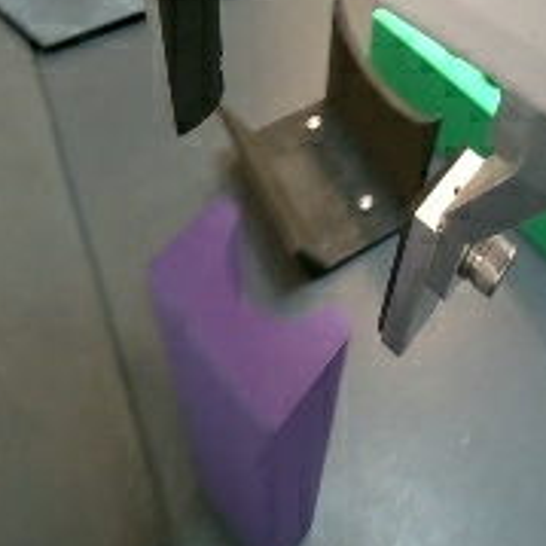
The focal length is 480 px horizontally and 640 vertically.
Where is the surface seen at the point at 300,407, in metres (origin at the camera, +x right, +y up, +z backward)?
(0.008, -0.028, -0.131)

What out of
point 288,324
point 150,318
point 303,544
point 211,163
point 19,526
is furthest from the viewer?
point 211,163

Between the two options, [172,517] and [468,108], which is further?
[468,108]

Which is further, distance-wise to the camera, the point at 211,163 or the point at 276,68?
the point at 276,68

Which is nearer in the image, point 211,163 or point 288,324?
point 288,324

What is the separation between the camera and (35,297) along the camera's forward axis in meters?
0.28

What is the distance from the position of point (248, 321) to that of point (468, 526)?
18.9 centimetres

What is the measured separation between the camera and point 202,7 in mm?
143

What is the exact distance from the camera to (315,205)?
1.169ft

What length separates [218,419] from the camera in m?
0.16

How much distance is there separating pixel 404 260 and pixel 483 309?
0.23m

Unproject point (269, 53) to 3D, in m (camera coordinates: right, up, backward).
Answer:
(-0.003, 0.156, -0.454)

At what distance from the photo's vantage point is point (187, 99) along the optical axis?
15.3cm

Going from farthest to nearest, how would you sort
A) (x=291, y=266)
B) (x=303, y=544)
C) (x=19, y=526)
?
(x=291, y=266), (x=303, y=544), (x=19, y=526)

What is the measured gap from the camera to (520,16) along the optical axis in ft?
0.22

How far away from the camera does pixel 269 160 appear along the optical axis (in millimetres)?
379

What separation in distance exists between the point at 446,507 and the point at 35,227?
284 mm

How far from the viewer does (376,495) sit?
0.868 feet

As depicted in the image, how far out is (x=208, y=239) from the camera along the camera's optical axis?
6.06 inches

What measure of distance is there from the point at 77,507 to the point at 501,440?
0.24 metres

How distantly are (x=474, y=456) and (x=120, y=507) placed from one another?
0.20 m

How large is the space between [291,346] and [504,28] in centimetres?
8.4

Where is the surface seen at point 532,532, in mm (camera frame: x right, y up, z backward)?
(141, -106, -256)
